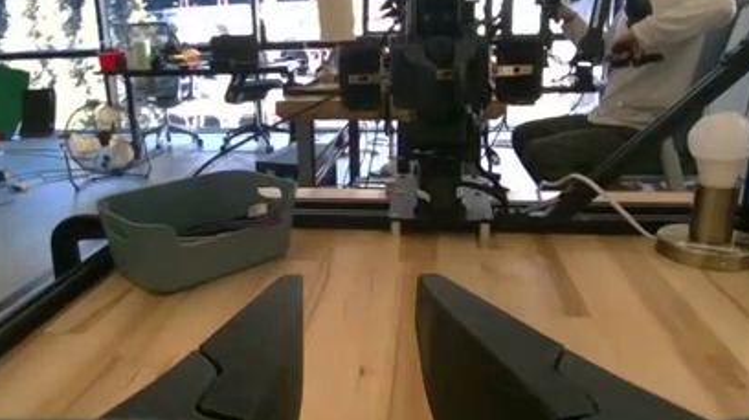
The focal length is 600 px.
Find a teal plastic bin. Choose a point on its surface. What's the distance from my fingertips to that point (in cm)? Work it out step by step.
Where the fingertips would meet: pixel (363, 306), depth ≈ 11.0 cm
Teal plastic bin: pixel (167, 259), depth ≈ 58.7 cm
Forward = object depth − fingertip depth = 58.7 − 11.0 = 47.7 cm
Right of the fingertips ≈ -14.9 cm
Down from the fingertips ≈ 3.7 cm
Total distance = √(forward² + right² + down²) = √(47.7² + (-14.9)² + 3.7²) = 50.1 cm
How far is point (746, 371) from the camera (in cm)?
43.5
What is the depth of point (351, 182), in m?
3.126
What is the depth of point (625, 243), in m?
0.686
